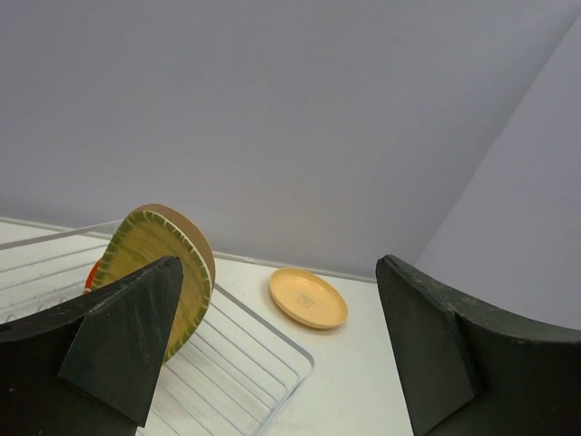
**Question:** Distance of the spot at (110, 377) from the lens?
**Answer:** 9 cm

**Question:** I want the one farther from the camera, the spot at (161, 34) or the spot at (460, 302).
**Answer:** the spot at (161, 34)

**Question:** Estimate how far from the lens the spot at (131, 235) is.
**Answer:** 45 cm

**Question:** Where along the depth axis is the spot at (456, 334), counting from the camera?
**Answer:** 8 cm

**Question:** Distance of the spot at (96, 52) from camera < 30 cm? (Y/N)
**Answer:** N

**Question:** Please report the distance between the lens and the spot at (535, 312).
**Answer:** 82 cm

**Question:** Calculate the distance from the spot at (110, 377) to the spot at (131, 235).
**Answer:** 39 cm

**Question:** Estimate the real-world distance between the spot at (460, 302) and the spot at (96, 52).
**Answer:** 69 cm

